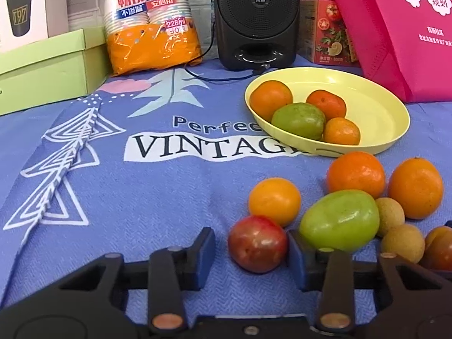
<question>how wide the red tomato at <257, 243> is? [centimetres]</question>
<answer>3.2 centimetres</answer>
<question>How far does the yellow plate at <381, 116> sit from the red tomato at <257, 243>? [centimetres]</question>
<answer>24.5 centimetres</answer>
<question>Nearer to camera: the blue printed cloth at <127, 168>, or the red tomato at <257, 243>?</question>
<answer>the red tomato</answer>
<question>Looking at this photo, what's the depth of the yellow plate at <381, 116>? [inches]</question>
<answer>12.1 inches</answer>
